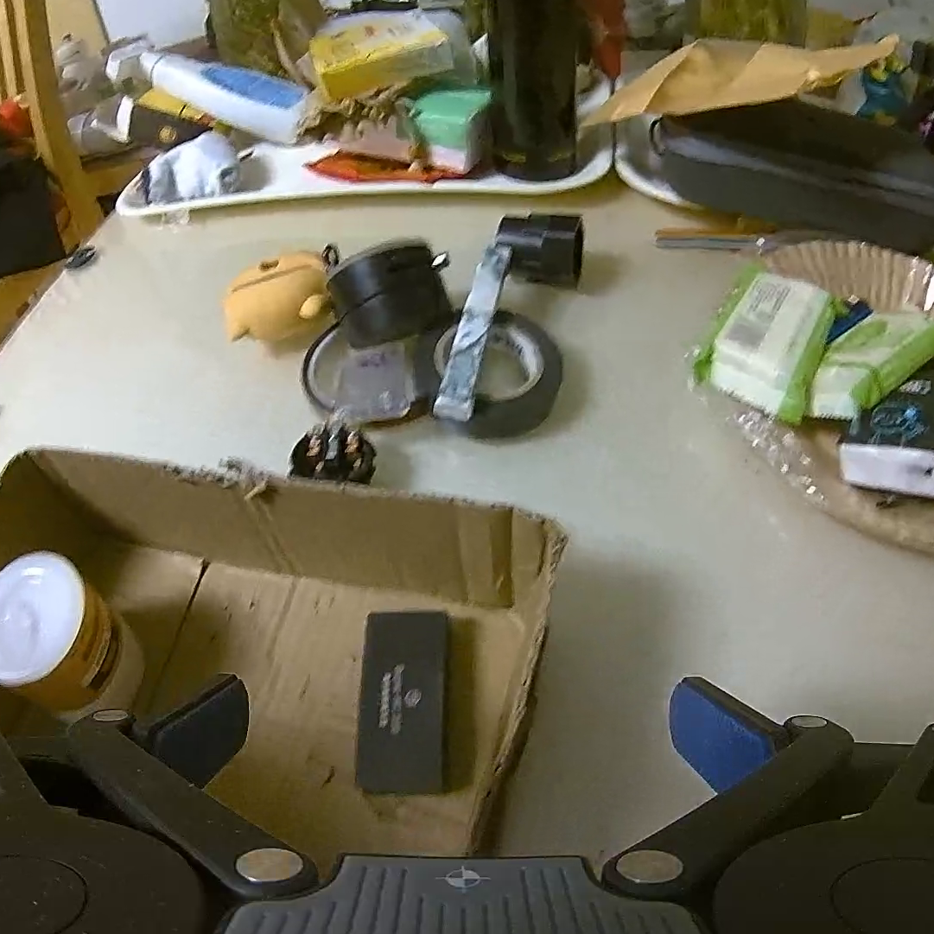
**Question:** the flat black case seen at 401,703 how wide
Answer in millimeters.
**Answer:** About 32 mm

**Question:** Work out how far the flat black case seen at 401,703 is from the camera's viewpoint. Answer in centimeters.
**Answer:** About 22.4 cm

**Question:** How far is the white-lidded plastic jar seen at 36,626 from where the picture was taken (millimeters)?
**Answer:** About 203 mm

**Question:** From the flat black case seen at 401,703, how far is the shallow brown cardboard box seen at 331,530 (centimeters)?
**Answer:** About 6.7 cm

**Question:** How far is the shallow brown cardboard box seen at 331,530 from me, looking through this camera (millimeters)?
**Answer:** About 233 mm

